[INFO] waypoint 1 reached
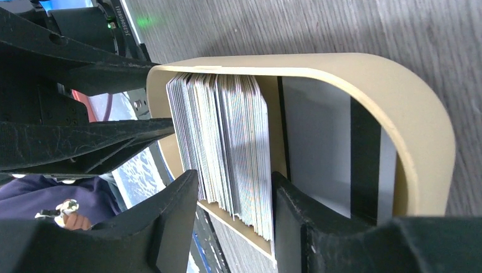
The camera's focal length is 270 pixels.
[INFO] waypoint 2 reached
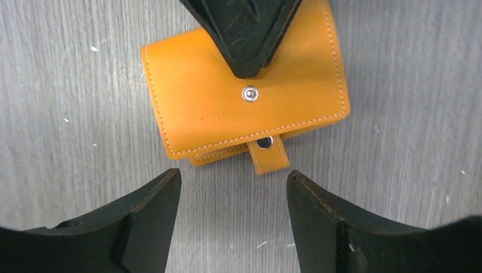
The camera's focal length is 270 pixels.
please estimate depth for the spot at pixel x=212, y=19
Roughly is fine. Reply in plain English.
Around 0.11 metres.
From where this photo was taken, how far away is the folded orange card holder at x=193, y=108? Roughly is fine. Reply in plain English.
The camera is 0.14 metres from the folded orange card holder at x=193, y=108.
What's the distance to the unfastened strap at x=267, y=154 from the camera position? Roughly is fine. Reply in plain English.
Depth: 0.16 metres.
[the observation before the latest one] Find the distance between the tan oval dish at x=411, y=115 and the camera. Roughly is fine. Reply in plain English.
Approximately 0.08 metres.
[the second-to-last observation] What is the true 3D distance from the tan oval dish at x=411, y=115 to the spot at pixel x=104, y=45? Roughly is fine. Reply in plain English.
It comes to 0.31 metres.
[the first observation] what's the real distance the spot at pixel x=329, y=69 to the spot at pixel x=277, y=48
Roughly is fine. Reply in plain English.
Roughly 0.07 metres in a straight line.
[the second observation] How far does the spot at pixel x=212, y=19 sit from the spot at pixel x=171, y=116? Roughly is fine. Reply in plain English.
That's roughly 0.06 metres.
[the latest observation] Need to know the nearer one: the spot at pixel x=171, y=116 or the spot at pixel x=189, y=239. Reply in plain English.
The spot at pixel x=171, y=116 is closer to the camera.
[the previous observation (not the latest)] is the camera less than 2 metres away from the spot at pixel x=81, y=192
yes
